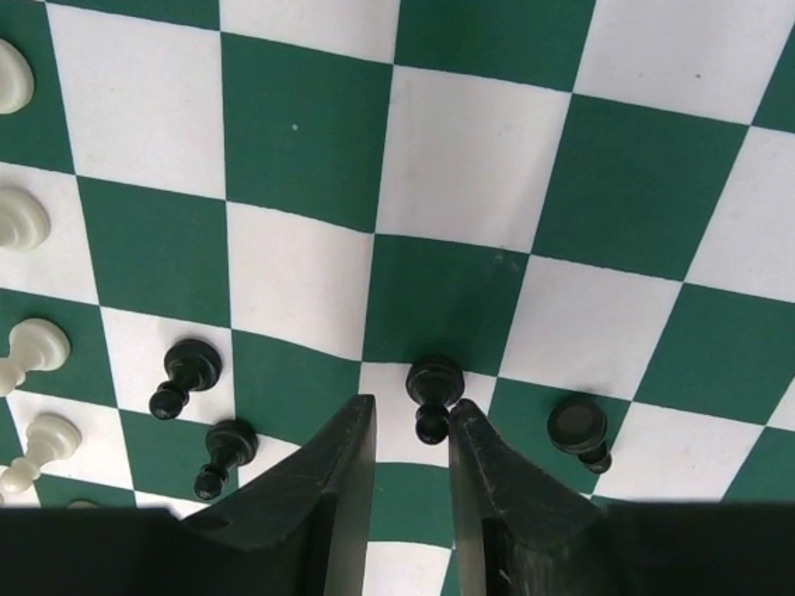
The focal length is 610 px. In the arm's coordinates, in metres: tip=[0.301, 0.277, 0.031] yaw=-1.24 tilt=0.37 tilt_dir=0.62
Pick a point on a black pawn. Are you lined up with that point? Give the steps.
Black pawn: pixel (189, 359)
Where the gripper would land: (413, 382)
Offset right in the image ≈ -0.062 m
Offset up in the image ≈ 0.000 m
Image right, in the arm's axes = (cos(yaw), sin(yaw)) = (cos(-1.24), sin(-1.24)) = (0.325, -0.946)
Image up, in the arm's axes = (-sin(yaw), cos(yaw)) = (0.946, 0.325)
Move = offset right * image right + offset up * image up = -0.062 * (0.325, -0.946) + 0.000 * (0.946, 0.325) = (-0.020, 0.059) m
Goal = tip + move = (0.301, 0.277) + (-0.020, 0.059) = (0.281, 0.336) m
Distance to move = sqrt((-0.020)^2 + 0.059^2) = 0.062 m
Lined up (within 0.02 m)? 0.062 >= 0.02, so no
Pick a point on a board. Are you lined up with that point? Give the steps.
Board: pixel (614, 194)
Where the gripper would land: (413, 382)
Offset right in the image ≈ 0.045 m
Offset up in the image ≈ 0.050 m
Image right, in the arm's axes = (cos(yaw), sin(yaw)) = (cos(-1.24), sin(-1.24)) = (0.325, -0.946)
Image up, in the arm's axes = (-sin(yaw), cos(yaw)) = (0.946, 0.325)
Move = offset right * image right + offset up * image up = 0.045 * (0.325, -0.946) + 0.050 * (0.946, 0.325) = (0.062, -0.026) m
Goal = tip + move = (0.301, 0.277) + (0.062, -0.026) = (0.363, 0.251) m
Distance to move = sqrt(0.062^2 + (-0.026)^2) = 0.067 m
Lined up (within 0.02 m)? 0.067 >= 0.02, so no
